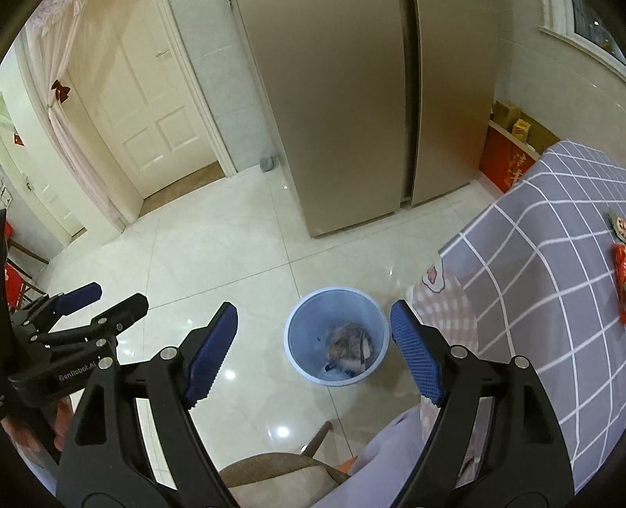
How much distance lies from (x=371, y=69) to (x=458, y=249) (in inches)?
23.58

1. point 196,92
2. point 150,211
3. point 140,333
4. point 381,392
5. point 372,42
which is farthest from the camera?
point 150,211

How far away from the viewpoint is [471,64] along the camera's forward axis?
538mm

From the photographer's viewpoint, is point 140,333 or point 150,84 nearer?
point 140,333

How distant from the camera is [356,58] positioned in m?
0.49

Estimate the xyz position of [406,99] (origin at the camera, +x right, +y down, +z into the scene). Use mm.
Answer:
(296, -458, 641)

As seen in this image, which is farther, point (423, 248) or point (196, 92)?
point (196, 92)

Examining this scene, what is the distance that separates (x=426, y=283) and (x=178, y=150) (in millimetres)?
1754

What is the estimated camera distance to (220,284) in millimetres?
973

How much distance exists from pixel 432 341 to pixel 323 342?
0.73 meters

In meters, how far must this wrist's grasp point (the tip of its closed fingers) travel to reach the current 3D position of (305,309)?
0.49

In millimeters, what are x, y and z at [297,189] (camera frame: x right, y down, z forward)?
(-57, -171, 788)

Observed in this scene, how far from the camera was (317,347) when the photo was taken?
2.383ft

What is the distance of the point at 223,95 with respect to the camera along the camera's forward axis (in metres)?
1.08

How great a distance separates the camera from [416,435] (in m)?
0.20

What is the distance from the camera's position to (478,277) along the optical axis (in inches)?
5.93

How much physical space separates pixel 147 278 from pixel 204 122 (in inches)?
36.46

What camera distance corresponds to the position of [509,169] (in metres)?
0.88

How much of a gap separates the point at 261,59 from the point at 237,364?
938 millimetres

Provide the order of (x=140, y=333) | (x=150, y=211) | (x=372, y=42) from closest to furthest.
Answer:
(x=372, y=42), (x=140, y=333), (x=150, y=211)

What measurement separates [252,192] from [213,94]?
0.62 meters

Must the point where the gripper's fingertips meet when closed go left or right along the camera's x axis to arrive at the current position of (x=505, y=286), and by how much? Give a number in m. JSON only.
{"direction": "right", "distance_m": 0.122}

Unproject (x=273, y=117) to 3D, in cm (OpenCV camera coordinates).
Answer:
(-11.1, -33.0, 58.2)

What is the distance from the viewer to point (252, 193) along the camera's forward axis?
1306mm

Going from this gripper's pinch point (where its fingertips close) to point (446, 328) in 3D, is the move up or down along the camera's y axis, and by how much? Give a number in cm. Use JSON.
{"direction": "down", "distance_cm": 6.6}

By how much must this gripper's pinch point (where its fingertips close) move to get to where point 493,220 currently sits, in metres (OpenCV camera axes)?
(0.138, -0.053, 0.022)

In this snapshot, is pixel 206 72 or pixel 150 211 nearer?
pixel 206 72
